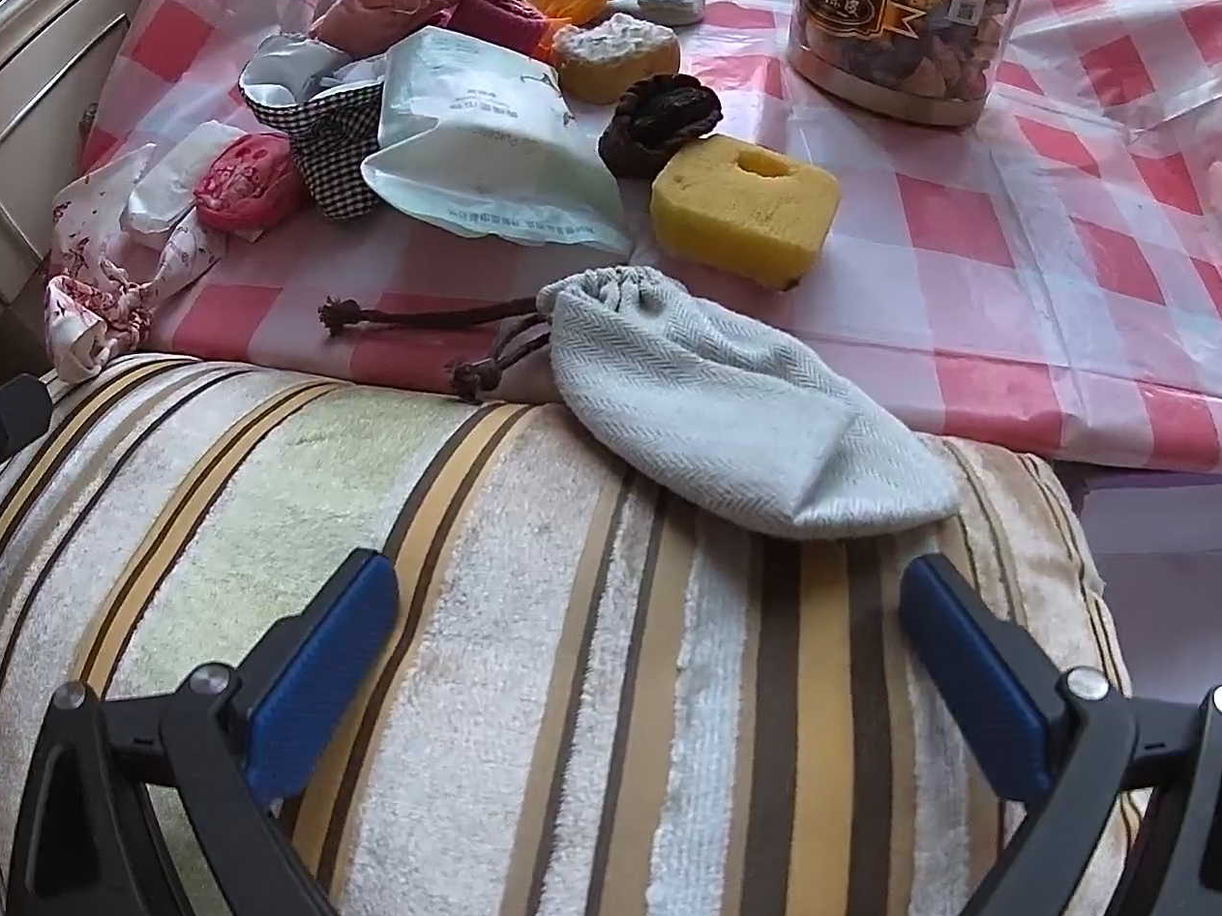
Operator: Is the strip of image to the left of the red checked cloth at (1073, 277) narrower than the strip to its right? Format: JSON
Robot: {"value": "no"}
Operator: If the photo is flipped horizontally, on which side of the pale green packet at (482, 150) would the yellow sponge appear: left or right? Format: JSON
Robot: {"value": "left"}
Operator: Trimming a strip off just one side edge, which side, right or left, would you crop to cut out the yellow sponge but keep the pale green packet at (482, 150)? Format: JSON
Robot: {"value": "right"}
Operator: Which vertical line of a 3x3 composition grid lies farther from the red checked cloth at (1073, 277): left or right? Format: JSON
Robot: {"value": "left"}
